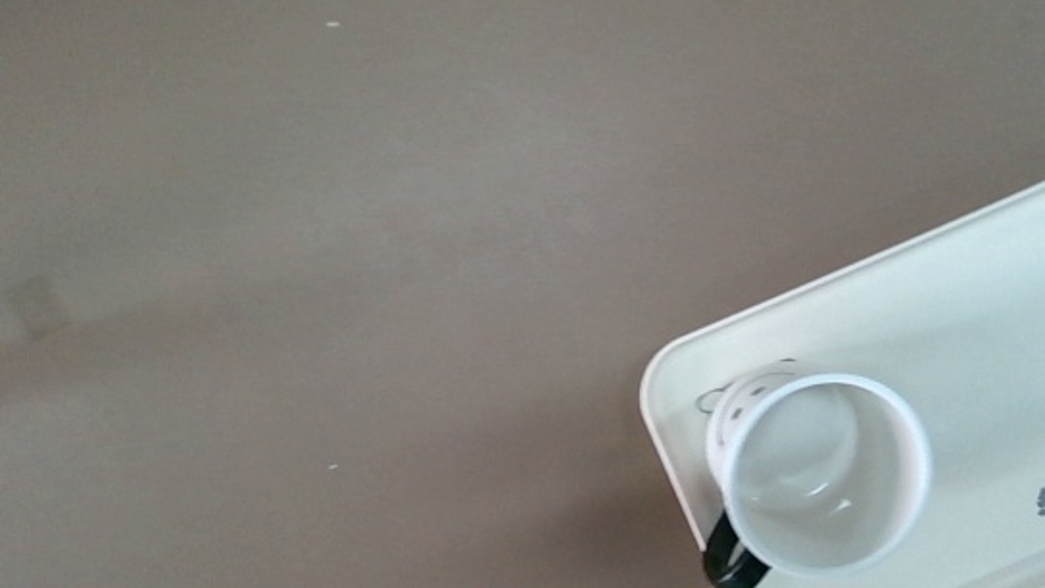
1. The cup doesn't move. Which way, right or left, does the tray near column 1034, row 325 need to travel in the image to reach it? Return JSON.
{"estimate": "left"}
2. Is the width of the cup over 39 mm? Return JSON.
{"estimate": true}
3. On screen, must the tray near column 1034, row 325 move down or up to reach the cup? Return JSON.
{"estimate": "down"}
